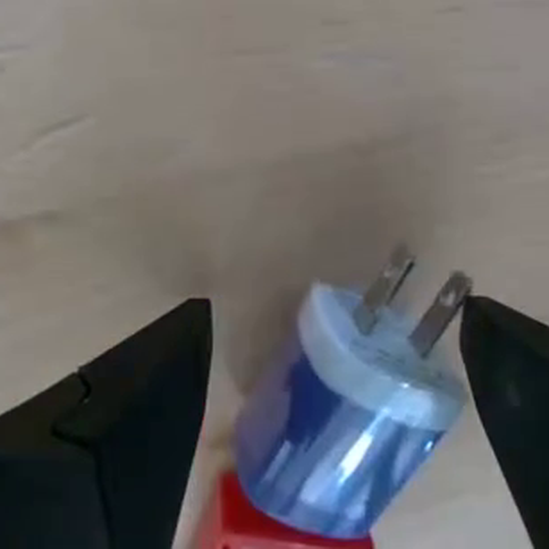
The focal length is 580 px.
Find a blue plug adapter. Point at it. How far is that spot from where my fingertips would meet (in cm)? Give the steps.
Where the fingertips would meet: pixel (345, 325), depth ~ 10.9 cm
Blue plug adapter: pixel (360, 410), depth ~ 9.6 cm
Forward = object depth - fingertip depth = 9.6 - 10.9 = -1.3 cm
Right of the fingertips ~ 0.1 cm
Down from the fingertips ~ 1.2 cm
Straight-line distance = sqrt(forward**2 + right**2 + down**2) = sqrt((-1.3)**2 + 0.1**2 + 1.2**2) = 1.8 cm
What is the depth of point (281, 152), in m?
0.106
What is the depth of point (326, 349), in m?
0.098
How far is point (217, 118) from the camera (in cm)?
10.2
